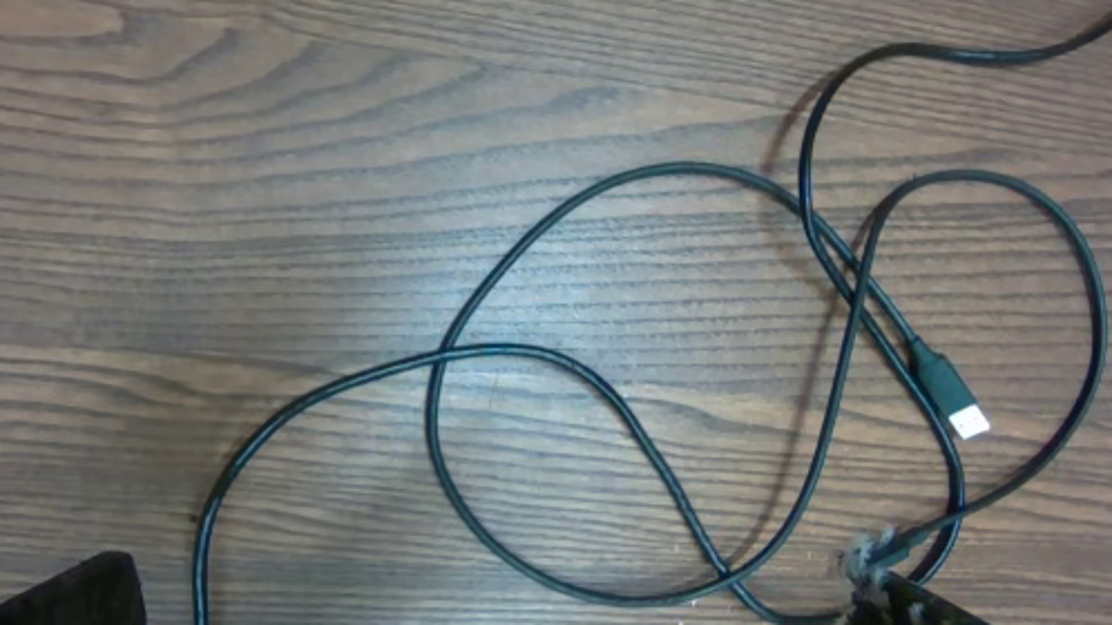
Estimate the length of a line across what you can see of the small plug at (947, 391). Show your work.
Physical span ≈ 4.8 cm
Edges: (913, 338), (975, 434)
Apparent span = sqrt((975 - 913)^2 + (434 - 338)^2) = 114 px
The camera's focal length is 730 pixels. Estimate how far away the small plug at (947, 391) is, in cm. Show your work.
Depth = focal length * physical span / apparent span = 730 * 4.8 / 114 = 30.7 cm
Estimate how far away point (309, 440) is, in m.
0.265
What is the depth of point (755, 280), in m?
0.300
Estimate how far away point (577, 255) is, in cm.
28.6
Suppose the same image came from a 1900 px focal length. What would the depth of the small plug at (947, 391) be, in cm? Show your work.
Depth = focal length * physical span / apparent span = 1900 * 4.8 / 114 = 80.0 cm
